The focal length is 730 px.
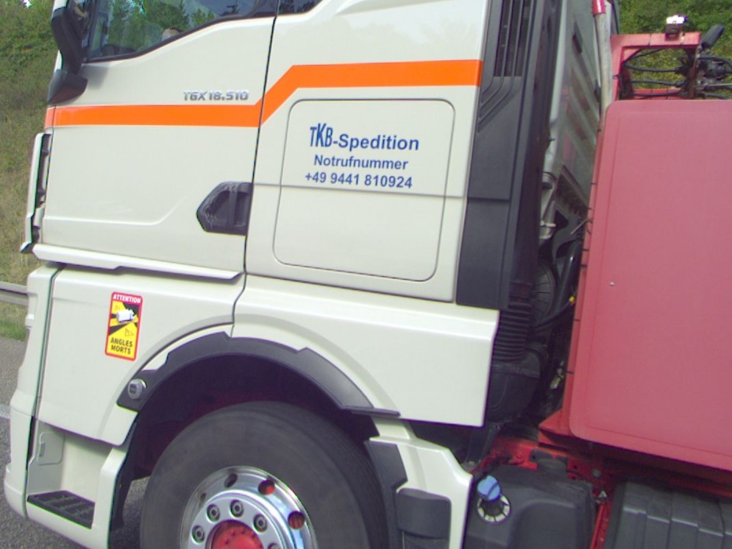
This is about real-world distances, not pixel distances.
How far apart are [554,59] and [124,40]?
5.38ft

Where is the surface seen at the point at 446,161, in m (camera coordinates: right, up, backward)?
(0.25, 0.35, -2.38)

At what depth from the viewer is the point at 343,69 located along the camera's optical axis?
250 cm

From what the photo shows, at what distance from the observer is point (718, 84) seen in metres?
3.14

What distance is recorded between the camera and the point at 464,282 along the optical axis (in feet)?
7.68

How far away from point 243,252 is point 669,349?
1414mm

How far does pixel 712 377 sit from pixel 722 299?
0.74 ft

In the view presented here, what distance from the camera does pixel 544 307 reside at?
2.26 m

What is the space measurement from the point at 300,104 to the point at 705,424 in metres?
1.60

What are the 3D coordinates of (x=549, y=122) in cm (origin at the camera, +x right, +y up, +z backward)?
(53, 43, -223)

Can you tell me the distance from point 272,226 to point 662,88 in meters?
1.36

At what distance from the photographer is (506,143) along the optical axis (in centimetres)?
230

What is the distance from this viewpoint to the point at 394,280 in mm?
2411

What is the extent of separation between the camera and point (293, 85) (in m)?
2.58

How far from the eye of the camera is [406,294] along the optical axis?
242 centimetres

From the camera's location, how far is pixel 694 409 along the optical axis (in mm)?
2361

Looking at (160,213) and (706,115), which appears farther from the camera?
(160,213)

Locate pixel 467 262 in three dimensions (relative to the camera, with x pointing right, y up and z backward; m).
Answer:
(0.31, 0.04, -2.35)

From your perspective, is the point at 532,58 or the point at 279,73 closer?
the point at 532,58

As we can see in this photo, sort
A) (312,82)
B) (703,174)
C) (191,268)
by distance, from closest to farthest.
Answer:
(703,174)
(312,82)
(191,268)

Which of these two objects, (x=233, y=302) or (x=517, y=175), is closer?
(x=517, y=175)

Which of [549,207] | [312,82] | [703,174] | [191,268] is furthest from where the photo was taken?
[191,268]

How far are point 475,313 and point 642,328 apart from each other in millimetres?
531
